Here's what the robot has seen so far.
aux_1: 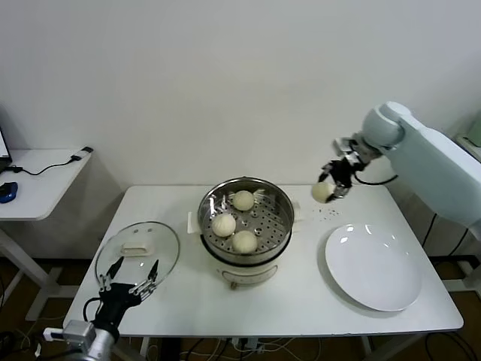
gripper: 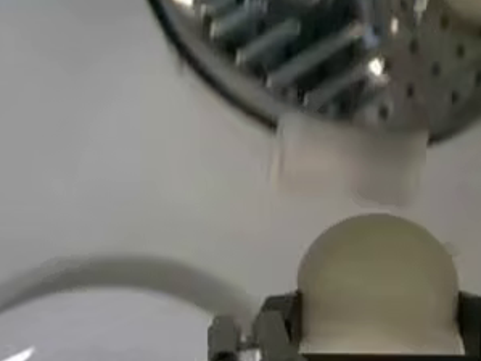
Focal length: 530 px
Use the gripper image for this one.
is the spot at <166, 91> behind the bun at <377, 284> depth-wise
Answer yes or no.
Yes
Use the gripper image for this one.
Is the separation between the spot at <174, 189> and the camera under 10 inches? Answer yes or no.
No
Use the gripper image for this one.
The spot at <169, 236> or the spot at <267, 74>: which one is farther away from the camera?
Farther: the spot at <169, 236>
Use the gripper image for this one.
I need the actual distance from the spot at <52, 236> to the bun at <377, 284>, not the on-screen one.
Around 13.1 inches.
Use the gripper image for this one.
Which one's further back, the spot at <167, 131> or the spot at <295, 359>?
The farther one is the spot at <167, 131>.
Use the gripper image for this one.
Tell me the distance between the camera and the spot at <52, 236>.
18.7 inches.
